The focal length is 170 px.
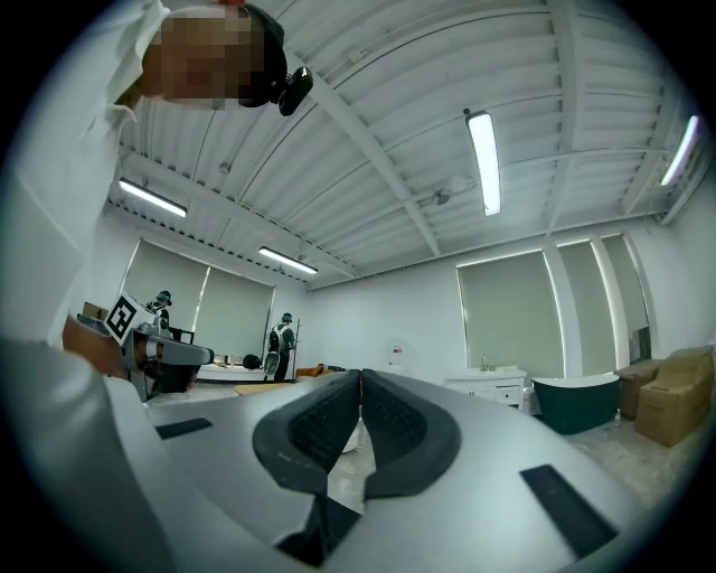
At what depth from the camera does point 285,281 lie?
469.5 cm

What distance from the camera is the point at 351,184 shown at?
5.976ft

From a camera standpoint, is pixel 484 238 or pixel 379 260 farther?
pixel 379 260

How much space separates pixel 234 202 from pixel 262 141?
46.10 inches

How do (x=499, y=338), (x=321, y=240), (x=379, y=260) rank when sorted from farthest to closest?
(x=379, y=260) → (x=321, y=240) → (x=499, y=338)

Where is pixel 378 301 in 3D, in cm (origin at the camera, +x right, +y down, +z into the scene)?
(40.0, 32.5, 363.9)

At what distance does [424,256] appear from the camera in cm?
303.7

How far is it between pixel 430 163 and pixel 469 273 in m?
2.017

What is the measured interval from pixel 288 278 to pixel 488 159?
16.386 ft

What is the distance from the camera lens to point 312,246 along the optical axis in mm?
3107

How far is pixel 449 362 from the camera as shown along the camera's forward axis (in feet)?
8.147

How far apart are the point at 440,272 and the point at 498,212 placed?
1602mm

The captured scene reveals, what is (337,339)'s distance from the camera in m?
3.986

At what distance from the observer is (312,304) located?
16.121 ft

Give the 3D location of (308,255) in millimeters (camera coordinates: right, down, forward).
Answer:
(-973, -579, 3050)

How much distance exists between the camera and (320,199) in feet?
6.774

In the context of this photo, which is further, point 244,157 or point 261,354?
point 261,354
